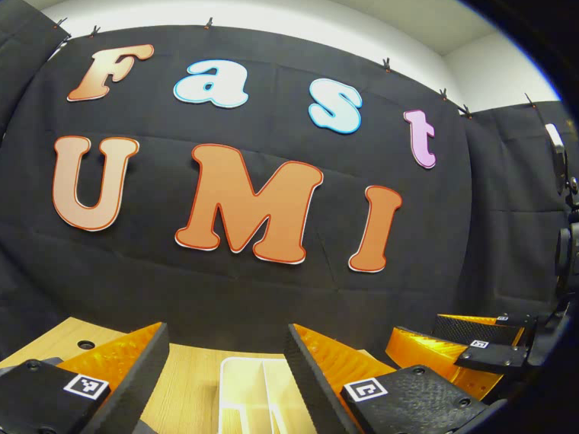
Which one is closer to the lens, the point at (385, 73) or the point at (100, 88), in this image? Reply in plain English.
the point at (100, 88)

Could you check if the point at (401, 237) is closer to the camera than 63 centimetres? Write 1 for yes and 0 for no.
0

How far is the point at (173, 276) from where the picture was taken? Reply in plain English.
Maybe 64 centimetres.

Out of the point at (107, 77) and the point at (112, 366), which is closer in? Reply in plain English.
The point at (112, 366) is closer to the camera.

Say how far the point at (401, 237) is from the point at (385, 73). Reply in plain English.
approx 80 centimetres

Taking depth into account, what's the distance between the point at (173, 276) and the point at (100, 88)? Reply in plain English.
Somewhere around 79 centimetres.

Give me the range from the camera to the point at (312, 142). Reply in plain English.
Approximately 74 centimetres.

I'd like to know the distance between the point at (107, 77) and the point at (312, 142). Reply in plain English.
Straight line: 77 centimetres.

